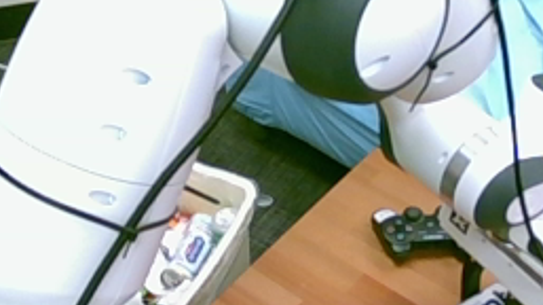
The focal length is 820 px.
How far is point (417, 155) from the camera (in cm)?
81.6
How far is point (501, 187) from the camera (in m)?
0.76
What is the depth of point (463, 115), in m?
0.81
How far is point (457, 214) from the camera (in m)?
0.98
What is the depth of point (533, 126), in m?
0.78
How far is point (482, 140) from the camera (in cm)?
77.9
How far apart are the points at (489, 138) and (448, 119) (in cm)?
4.7
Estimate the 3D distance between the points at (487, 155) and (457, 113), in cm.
6.2
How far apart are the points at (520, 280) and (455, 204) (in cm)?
17.1
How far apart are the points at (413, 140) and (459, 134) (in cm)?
4.9
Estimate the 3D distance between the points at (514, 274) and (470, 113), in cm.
21.7
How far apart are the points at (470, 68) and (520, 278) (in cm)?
39.8
